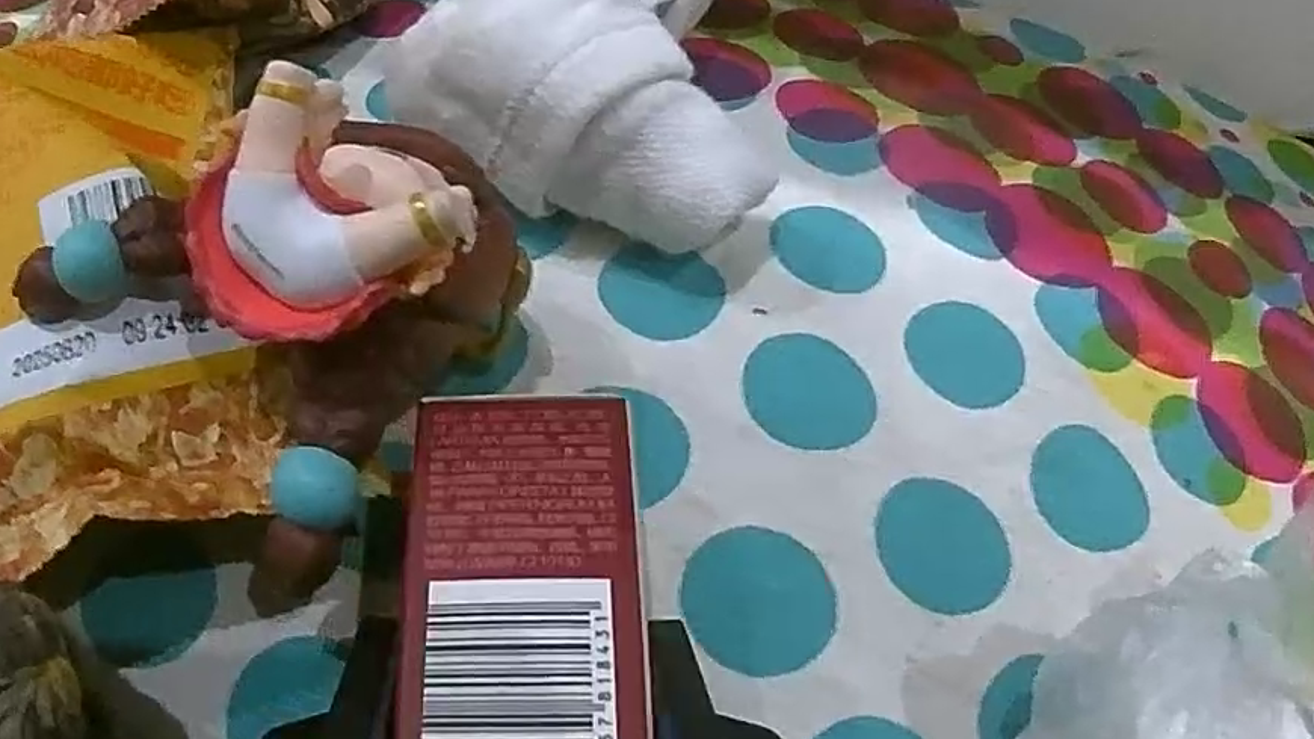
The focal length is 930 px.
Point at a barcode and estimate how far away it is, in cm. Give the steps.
Pixel: (518, 656)
Edges: (422, 715), (616, 715)
Span in the image = 616 - 422 = 194 px
True span ≈ 2.1 cm
Distance from the camera = focal length · true span / span in the image = 930 · 2.1 / 194 = 10.1 cm
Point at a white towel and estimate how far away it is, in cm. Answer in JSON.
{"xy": [542, 77], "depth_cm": 15.5}
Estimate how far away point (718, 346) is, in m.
0.16
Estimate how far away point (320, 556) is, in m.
0.12
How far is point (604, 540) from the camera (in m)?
0.11
